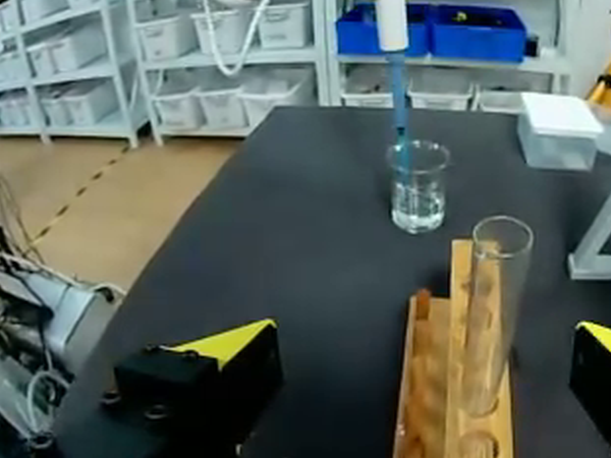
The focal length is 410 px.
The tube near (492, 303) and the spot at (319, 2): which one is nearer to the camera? The tube near (492, 303).
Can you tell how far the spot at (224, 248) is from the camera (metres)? 0.472 metres.
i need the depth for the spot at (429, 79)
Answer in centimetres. 198.4 centimetres.
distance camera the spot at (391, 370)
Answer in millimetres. 317 millimetres.
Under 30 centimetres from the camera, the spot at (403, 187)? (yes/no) No.
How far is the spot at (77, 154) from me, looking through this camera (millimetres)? 2654 millimetres.
